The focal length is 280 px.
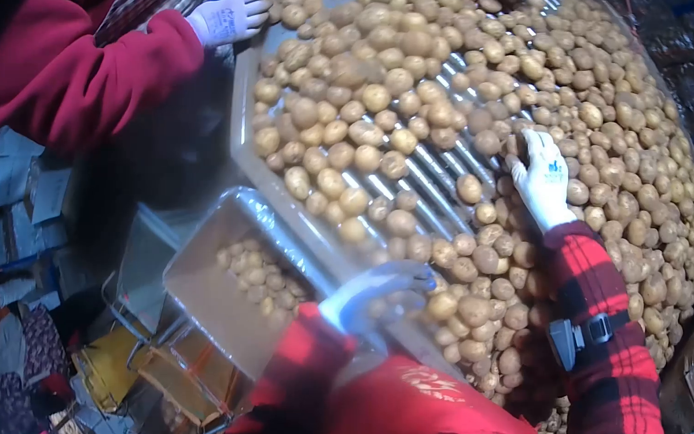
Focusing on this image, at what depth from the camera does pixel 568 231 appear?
0.276 metres

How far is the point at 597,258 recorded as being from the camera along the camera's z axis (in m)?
0.242

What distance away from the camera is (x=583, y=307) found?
23.3 centimetres

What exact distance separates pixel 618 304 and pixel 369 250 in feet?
1.213

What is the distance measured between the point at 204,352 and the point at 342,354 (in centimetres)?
67.0

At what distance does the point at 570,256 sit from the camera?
0.875ft

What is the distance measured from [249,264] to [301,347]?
15.70 inches

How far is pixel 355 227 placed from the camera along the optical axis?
1.445 ft

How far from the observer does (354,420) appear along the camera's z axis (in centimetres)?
23.7

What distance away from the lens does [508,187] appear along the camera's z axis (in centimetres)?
41.1

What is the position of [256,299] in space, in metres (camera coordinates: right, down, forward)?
(-0.234, 0.202, 0.670)

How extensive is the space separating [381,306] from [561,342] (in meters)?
0.246

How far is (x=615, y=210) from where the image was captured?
31.4 cm

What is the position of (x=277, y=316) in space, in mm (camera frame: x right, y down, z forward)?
(-181, 248, 677)

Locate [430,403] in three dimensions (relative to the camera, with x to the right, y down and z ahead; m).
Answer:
(0.076, 0.176, 0.218)

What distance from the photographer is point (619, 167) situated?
30.8 cm

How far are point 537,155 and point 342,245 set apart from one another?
32.6 cm
